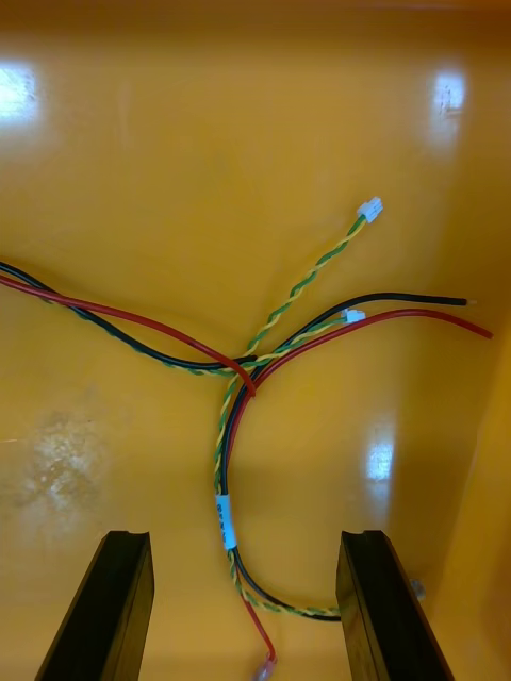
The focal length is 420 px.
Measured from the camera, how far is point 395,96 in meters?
0.102

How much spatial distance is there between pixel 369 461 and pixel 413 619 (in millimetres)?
65

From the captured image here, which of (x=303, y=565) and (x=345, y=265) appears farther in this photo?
(x=303, y=565)

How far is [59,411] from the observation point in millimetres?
129

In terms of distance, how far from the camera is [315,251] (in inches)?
4.52

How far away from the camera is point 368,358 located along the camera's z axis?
0.417 feet

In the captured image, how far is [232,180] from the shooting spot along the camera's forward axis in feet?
0.352

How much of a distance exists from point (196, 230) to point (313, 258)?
33 mm

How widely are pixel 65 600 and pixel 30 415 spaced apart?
0.268ft

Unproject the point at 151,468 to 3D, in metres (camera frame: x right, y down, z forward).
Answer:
(-0.031, 0.042, 0.138)

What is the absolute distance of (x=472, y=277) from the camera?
0.119 m

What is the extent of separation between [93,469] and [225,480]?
0.143 ft

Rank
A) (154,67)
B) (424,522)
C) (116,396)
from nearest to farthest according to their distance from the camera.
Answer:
(154,67)
(116,396)
(424,522)

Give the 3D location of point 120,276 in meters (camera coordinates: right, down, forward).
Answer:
(-0.034, -0.018, 0.115)

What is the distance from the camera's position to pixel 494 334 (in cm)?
12.6

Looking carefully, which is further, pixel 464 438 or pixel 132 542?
pixel 464 438

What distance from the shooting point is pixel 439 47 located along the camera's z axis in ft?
0.323

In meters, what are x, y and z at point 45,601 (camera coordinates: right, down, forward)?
(-0.077, 0.100, 0.158)

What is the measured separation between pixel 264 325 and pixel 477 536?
106 mm

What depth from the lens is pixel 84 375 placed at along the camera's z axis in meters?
0.125

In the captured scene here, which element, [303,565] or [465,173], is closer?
[465,173]

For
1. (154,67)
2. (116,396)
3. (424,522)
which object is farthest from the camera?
(424,522)

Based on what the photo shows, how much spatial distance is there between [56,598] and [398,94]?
20.1 cm
